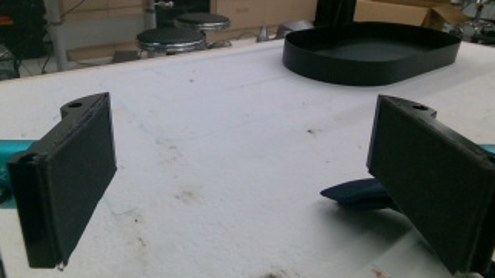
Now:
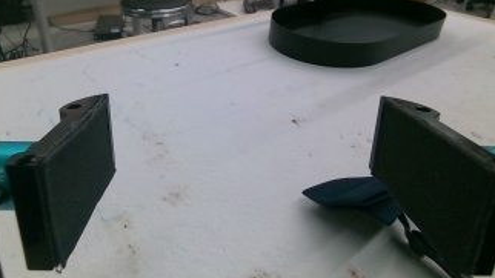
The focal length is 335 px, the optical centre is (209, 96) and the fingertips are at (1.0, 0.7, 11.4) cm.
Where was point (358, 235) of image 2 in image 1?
[383, 237]
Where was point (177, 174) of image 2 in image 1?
[190, 175]
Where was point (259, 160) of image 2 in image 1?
[274, 164]
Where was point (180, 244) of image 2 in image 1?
[193, 239]
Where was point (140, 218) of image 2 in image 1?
[152, 214]
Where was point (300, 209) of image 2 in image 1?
[319, 211]
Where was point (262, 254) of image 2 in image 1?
[279, 251]
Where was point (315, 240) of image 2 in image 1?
[336, 240]
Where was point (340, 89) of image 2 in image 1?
[356, 105]
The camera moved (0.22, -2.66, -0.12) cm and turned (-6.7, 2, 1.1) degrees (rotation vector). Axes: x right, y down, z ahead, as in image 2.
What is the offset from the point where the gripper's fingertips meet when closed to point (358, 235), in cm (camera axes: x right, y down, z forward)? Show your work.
In image 1: (383, 237)
Lens distortion: small
Without the rotation = (383, 237) rotated by (6.7, -2, -1.1) degrees = (364, 188)
Disparity in y = 188 − 235 = -47 px
Pixels from centre = 188 − 96 = 92 px
Depth = (focal length × move down − pixels from centre × move ahead) / disparity = (335 × (-2.66) − 92 × (-0.12)) / (-47) = (-891.1 − (-11.04)) / (-47) = -880.06 / (-47) = 18.7 cm
Right of the camera = (x − centre x) × depth / focal length = (358 − 209) × 18.7 / 335 = 8.3 cm
Down from the camera = (y − centre y) × depth / focal length = (235 − 96) × 18.7 / 335 = 7.8 cm
From the fingertips = (right, down, depth) − fingertips = (8.3, 7.8, 18.7) − (1.0, 0.7, 11.4) = (7.3, 7.1, 7.3) cm
Between the fingers? no
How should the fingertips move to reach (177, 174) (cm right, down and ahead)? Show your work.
In image 1: (190, 175)
Lens distortion: small
Without the rotation = (190, 175) rotated by (6.7, -2, -1.1) degrees = (180, 135)
Disparity in y = 135 − 174 = -39 px
Pixels from centre = 135 − 96 = 39 px
Depth = (focal length × move down − pixels from centre × move ahead) / disparity = (335 × (-2.66) − 39 × (-0.12)) / (-39) = (-891.1 − (-4.68)) / (-39) = -886.42 / (-39) = 22.7 cm
Right of the camera = (x − centre x) × depth / focal length = (177 − 209) × 22.7 / 335 = -2.2 cm
Down from the camera = (y − centre y) × depth / focal length = (174 − 96) × 22.7 / 335 = 5.3 cm
From the fingertips = (right, down, depth) − fingertips = (-2.2, 5.3, 22.7) − (1.0, 0.7, 11.4) = (-3.2, 4.6, 11.3) cm
Between the fingers? no
